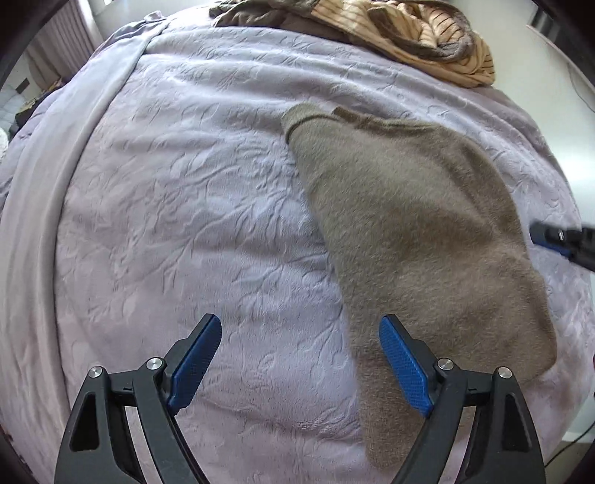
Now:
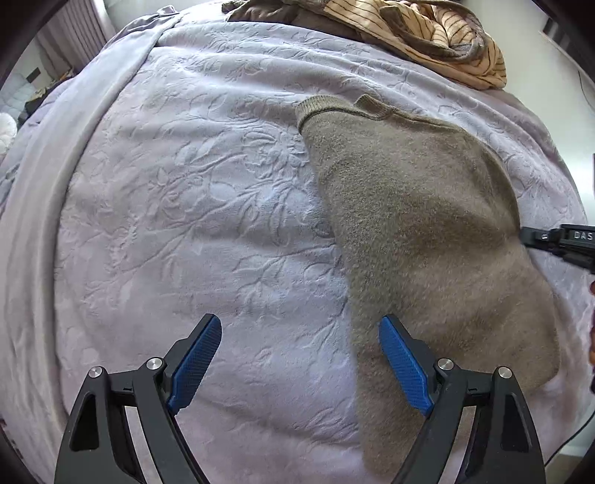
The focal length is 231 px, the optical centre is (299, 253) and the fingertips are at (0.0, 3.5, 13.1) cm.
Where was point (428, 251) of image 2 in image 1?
[412, 255]
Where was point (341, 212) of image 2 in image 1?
[327, 224]
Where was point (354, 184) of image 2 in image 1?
[337, 195]
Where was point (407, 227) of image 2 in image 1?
[390, 233]
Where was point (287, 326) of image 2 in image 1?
[288, 331]
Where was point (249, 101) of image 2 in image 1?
[240, 111]
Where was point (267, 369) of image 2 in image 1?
[271, 373]
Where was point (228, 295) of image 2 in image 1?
[230, 305]
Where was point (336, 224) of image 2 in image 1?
[324, 236]
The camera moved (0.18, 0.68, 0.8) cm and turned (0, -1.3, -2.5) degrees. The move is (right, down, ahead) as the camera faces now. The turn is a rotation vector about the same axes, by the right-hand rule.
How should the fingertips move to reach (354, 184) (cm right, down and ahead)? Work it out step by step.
Match in image 1: (337, 195)
Lens distortion: too large to triangulate
Depth by eye ≈ 16.0 cm
Right of the camera ≈ 4.1 cm
Down from the camera ≈ -5.1 cm
From the fingertips = (right, down, depth) - fingertips = (4.1, -5.1, 16.0) - (0.0, 3.5, 13.1) = (4.1, -8.6, 2.9) cm
Would closing now pinch that exact spot? no
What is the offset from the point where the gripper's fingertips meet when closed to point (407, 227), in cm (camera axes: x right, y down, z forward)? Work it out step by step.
Match in image 1: (390, 233)
Lens distortion: too large to triangulate
Depth by eye ≈ 14.2 cm
Right of the camera ≈ 7.3 cm
Down from the camera ≈ -1.8 cm
From the fingertips = (right, down, depth) - fingertips = (7.3, -1.8, 14.2) - (0.0, 3.5, 13.1) = (7.3, -5.3, 1.1) cm
Would closing now pinch that exact spot? no
